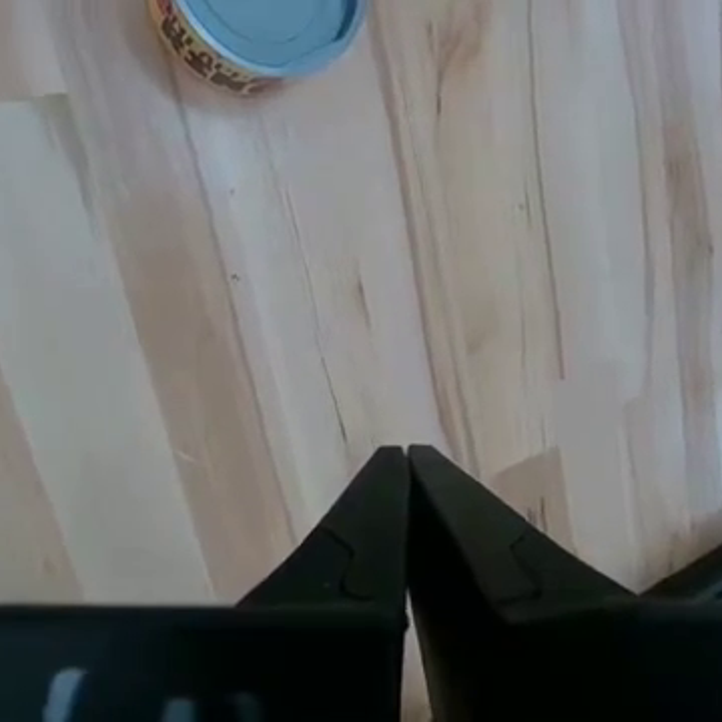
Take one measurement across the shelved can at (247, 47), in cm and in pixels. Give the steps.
Real size ≈ 6.0 cm
Opposite edges: (167, 47), (347, 47)
Size in pixels = 347 - 167 = 180 px
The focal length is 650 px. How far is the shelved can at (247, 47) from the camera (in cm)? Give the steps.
Depth = focal length × real size / size in pixels = 650 × 6.0 / 180 = 21.7 cm
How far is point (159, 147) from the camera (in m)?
0.221
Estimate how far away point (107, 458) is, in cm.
22.8
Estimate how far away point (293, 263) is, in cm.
24.8
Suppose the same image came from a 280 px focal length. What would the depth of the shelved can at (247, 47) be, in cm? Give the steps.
Depth = focal length × real size / size in pixels = 280 × 6.0 / 180 = 9.3 cm
